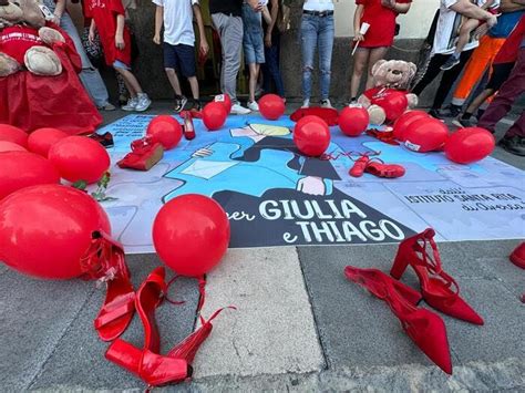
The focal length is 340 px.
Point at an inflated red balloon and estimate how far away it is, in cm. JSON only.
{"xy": [191, 234], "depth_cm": 83.7}
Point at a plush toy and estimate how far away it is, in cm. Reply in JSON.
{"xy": [389, 91], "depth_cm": 238.0}
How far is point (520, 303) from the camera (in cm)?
86.3
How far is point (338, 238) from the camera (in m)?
1.09
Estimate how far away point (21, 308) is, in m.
0.85
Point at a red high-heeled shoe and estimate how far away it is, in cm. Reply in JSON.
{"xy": [152, 341], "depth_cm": 70.9}
